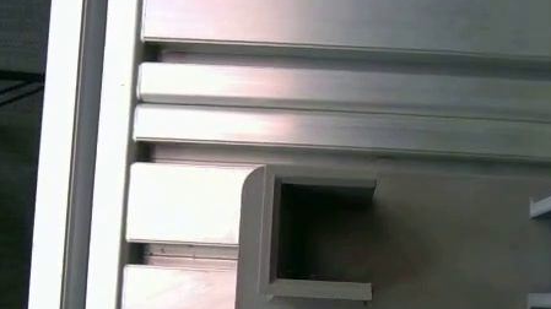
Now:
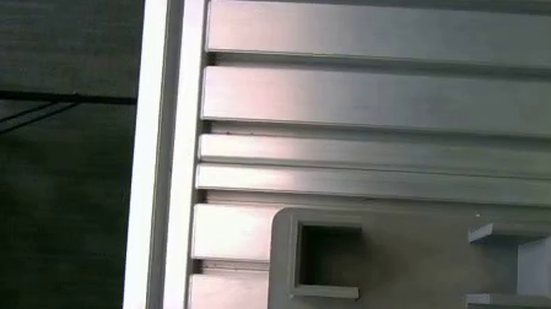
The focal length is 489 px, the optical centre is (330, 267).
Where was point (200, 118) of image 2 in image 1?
[140, 39]
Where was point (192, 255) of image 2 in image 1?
[127, 237]
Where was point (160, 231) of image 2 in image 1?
[82, 202]
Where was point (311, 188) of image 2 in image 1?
[300, 139]
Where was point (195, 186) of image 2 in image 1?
[133, 138]
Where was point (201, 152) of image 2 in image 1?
[142, 89]
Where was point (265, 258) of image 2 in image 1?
[233, 240]
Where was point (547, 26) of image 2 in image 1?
out of view
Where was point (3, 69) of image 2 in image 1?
out of view
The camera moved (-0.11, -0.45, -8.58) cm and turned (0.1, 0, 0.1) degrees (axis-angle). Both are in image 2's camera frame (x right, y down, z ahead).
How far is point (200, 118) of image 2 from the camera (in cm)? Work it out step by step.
In image 1: (140, 39)
Lens distortion: small
With the camera's turn undone = (140, 39) rotated by (-0.1, 0, -0.1) degrees = (140, 40)
Shift in y = 40 − 118 = -78 px
Pixels from centre = 40 − 267 = -227 px
Depth = (focal length × move down − pixels from centre × move ahead) / shift = (489 × (-0.45) − (-227) × (-8.58)) / (-78) = (-220.05 − 1947.66) / (-78) = -2167.71 / (-78) = 27.8 cm
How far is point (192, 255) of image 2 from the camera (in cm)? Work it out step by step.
In image 1: (127, 237)
Lens distortion: small
With the camera's turn undone = (127, 237) rotated by (-0.1, 0, -0.1) degrees = (127, 238)
Shift in x = 127 − 192 = -65 px
Pixels from centre = 127 − 330 = -203 px
Depth = (focal length × move right − pixels from centre × move ahead) / shift = (489 × (-0.11) − (-203) × (-8.58)) / (-65) = (-53.79 − 1741.74) / (-65) = -1795.53 / (-65) = 27.6 cm
